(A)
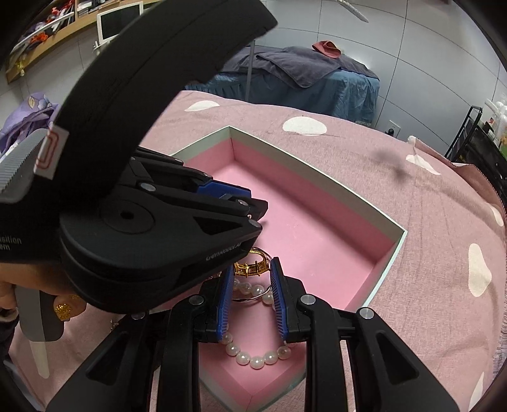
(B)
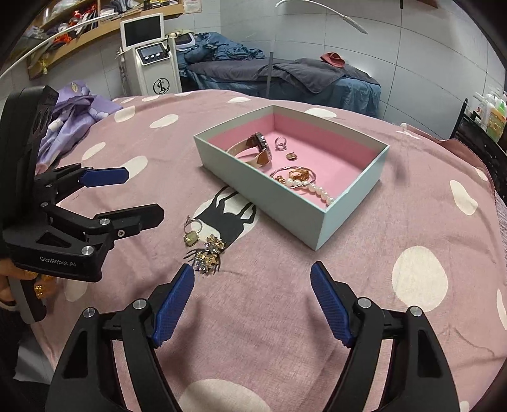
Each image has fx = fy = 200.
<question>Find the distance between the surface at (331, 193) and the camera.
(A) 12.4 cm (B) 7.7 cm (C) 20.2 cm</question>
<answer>(C)</answer>
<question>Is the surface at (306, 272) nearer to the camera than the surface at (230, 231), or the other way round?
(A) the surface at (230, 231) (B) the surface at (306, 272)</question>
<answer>(B)</answer>
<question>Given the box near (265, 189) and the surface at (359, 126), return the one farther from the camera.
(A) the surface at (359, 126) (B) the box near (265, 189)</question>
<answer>(A)</answer>
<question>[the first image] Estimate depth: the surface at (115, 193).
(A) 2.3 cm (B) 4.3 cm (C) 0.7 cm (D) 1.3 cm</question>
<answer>(B)</answer>
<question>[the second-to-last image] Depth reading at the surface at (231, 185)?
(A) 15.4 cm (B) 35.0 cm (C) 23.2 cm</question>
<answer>(A)</answer>
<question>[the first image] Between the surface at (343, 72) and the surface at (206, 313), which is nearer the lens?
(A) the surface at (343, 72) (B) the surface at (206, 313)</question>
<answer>(B)</answer>
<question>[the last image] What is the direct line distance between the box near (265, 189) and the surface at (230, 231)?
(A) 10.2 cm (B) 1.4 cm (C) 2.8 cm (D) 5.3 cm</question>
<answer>(D)</answer>
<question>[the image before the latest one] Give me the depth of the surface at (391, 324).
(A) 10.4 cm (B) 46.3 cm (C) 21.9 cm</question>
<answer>(A)</answer>
